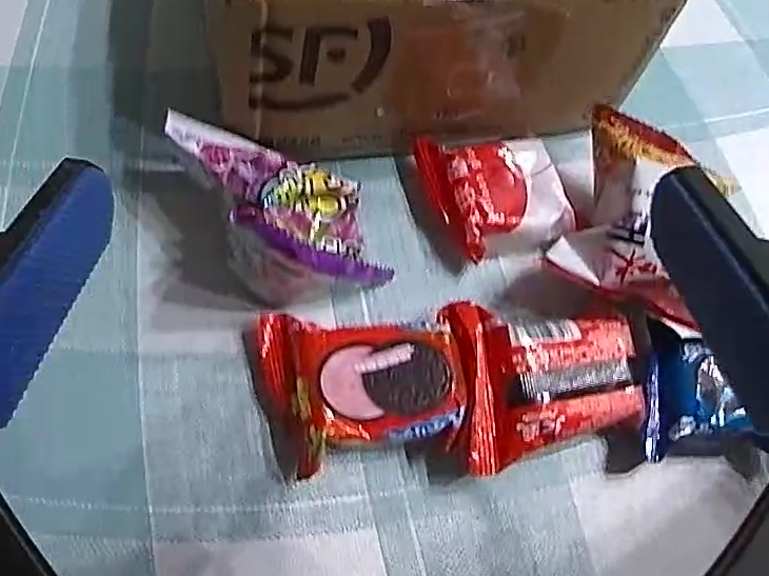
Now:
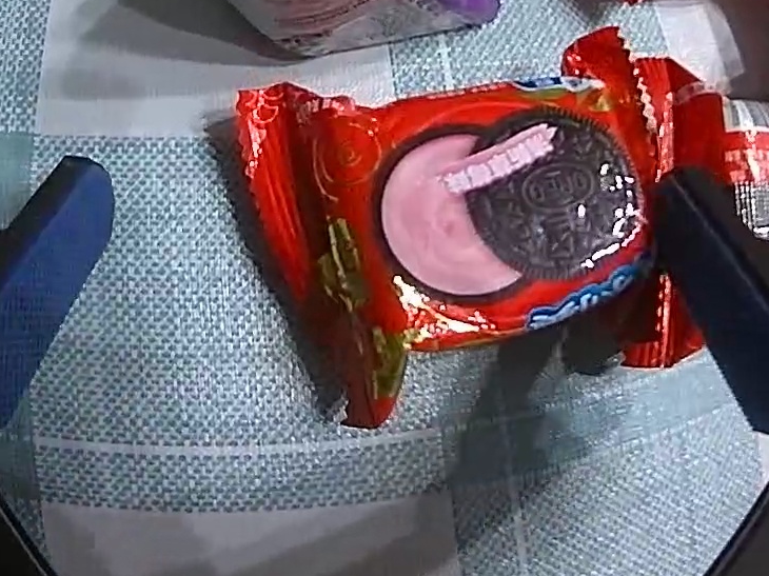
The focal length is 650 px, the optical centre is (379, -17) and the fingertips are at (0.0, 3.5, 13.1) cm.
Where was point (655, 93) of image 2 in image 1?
[472, 326]
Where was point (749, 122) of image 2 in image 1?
[527, 339]
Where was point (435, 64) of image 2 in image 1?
[358, 307]
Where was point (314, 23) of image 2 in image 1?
[288, 295]
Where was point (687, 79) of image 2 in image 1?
[489, 317]
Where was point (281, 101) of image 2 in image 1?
[281, 322]
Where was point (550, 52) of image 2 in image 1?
[425, 297]
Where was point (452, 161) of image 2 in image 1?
[357, 357]
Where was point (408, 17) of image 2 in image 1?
[340, 285]
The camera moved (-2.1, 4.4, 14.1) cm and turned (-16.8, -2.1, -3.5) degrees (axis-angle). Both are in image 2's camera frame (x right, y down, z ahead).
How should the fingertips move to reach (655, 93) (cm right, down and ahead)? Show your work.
In image 1: (472, 326)
Lens distortion: large, but it mostly cancels out here
With the camera's turn undone = (472, 326) rotated by (16.8, 2.1, 3.5) degrees = (472, 116)
Shift in x = 472 − 655 = -183 px
Pixels from centre = 472 − 379 = 93 px
Depth = (focal length × move right − pixels from centre × move ahead) ÷ shift = (650 × (-2.1) − 93 × 14.1) ÷ (-183) = (-1365 − 1311.3) ÷ (-183) = -2676.3 ÷ (-183) = 14.6 cm
Right of the camera ≈ 6.7 cm
Down from the camera ≈ 2.7 cm
Offset = (right, down, depth) − fingertips = (6.7, 2.7, 14.6) − (0.0, 3.5, 13.1) = (6.7, -0.8, 1.5) cm
Would closing now pinch that exact spot? no
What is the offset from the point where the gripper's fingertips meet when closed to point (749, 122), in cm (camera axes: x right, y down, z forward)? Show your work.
In image 1: (527, 339)
Lens distortion: too large to triangulate
Depth ≈ 13.8 cm
Right of the camera ≈ 9.1 cm
Down from the camera ≈ 3.4 cm
Offset = (right, down, depth) − fingertips = (9.1, 3.4, 13.8) − (0.0, 3.5, 13.1) = (9.1, -0.1, 0.7) cm
Would closing now pinch that exact spot? no
